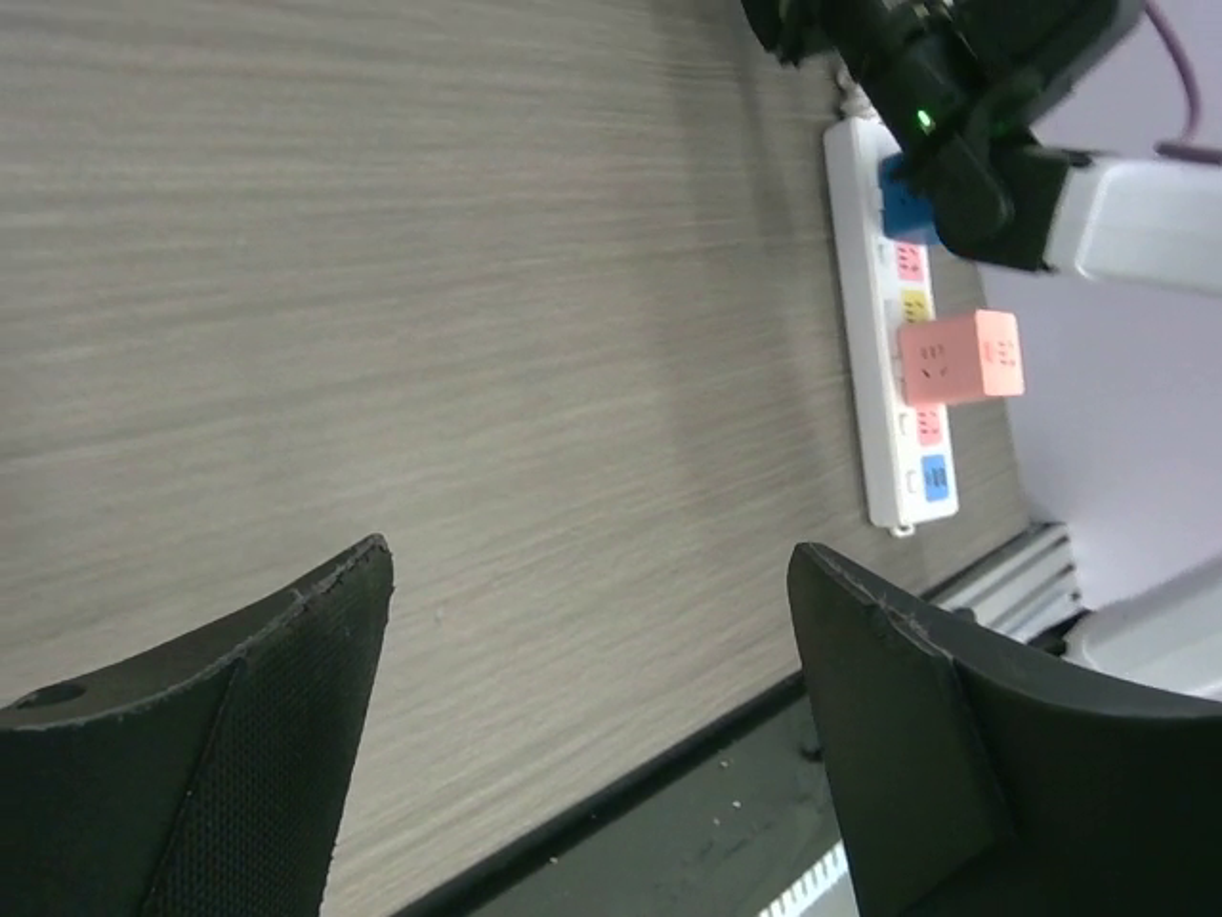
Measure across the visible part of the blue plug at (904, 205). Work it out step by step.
Real span ≈ 6.4 cm
Edge pixels: (893, 155), (913, 243)
Span in the image = √((913 − 893)² + (243 − 155)²) = 90 px
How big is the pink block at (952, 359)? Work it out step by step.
Real span ≈ 8.3 cm
Edge pixels: (901, 366), (1020, 350)
Span in the image = √((1020 − 901)² + (366 − 350)²) = 120 px
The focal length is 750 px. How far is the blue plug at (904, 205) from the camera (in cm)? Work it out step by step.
Distance from the camera = focal length × real span / span in the image = 750 × 6.4 / 90 = 53.3 cm
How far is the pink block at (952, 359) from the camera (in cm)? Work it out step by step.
Distance from the camera = focal length × real span / span in the image = 750 × 8.3 / 120 = 51.9 cm
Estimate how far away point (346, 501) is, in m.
0.330
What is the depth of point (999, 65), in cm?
37.8
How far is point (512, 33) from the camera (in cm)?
40.4
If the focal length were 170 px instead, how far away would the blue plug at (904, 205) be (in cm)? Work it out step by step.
Distance from the camera = focal length × real span / span in the image = 170 × 6.4 / 90 = 12.1 cm
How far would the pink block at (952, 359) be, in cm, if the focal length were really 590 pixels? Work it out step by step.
Distance from the camera = focal length × real span / span in the image = 590 × 8.3 / 120 = 40.8 cm
